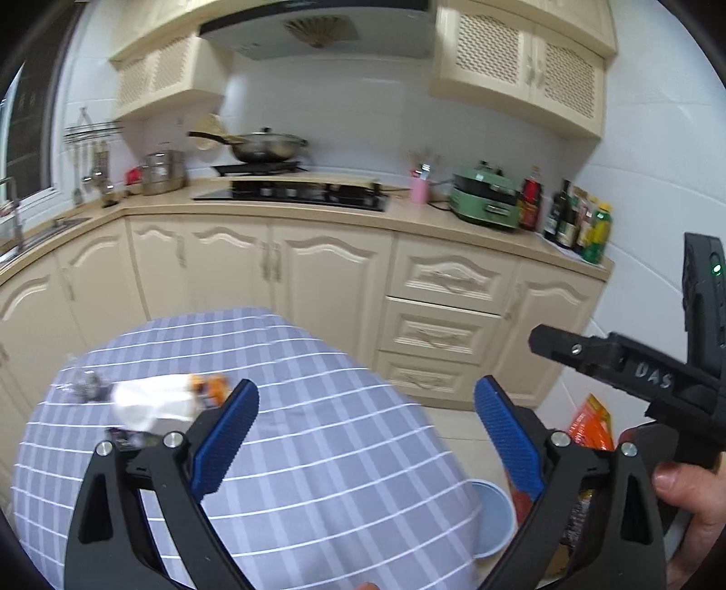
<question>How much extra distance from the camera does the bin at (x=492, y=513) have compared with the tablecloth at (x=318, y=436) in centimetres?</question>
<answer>33</answer>
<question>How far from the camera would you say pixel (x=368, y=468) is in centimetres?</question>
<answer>23</answer>
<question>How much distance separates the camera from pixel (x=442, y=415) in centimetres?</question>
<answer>115</answer>
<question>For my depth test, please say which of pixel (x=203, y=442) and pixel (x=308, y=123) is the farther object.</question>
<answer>pixel (x=308, y=123)</answer>
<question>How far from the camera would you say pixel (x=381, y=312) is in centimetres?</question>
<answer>96</answer>
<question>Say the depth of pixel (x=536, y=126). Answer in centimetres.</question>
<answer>98</answer>
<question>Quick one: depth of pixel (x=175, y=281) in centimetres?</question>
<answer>103</answer>
